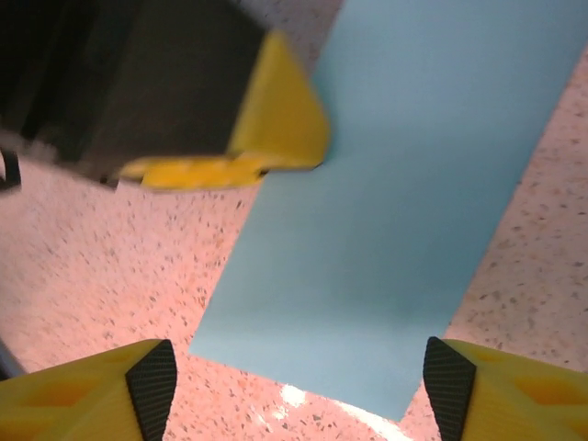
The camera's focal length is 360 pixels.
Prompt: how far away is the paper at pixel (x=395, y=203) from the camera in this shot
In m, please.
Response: Maybe 0.164 m.

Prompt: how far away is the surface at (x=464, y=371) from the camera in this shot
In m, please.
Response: Maybe 0.073 m.

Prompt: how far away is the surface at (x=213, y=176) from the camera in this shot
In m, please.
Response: Maybe 0.121 m.

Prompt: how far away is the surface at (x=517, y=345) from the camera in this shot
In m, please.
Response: Maybe 0.139 m.

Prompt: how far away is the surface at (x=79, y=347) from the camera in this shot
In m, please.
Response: Maybe 0.244 m.

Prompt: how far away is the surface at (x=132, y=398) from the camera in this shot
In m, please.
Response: Maybe 0.071 m.

